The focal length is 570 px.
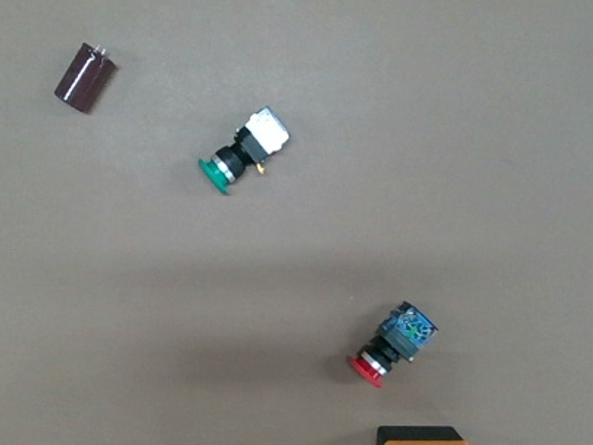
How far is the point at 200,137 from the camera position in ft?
1.675

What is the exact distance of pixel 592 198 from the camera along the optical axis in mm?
547

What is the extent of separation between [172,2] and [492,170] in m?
0.318

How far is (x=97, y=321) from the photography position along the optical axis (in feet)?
1.700

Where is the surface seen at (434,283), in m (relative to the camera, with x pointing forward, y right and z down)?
(0.542, 0.127, 0.058)

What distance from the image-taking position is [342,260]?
1.747ft

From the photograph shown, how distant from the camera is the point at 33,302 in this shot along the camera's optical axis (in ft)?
1.676

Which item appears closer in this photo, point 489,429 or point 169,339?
point 169,339

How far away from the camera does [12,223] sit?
502 mm

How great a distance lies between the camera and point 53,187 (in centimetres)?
50.3

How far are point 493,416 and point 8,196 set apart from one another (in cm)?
50.6

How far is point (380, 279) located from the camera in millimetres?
537

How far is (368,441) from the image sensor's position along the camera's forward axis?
553 millimetres

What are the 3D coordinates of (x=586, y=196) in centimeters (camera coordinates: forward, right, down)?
(54.6, 25.9, -2.2)

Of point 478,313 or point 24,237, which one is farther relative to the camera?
point 478,313

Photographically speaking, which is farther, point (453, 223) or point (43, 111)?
point (453, 223)

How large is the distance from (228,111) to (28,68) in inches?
7.15

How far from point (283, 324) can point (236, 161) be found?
0.160 metres

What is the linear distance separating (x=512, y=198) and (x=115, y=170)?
1.181 feet

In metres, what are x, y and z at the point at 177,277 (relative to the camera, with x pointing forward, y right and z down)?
(0.521, -0.111, 0.051)

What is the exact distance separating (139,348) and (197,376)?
0.063 m
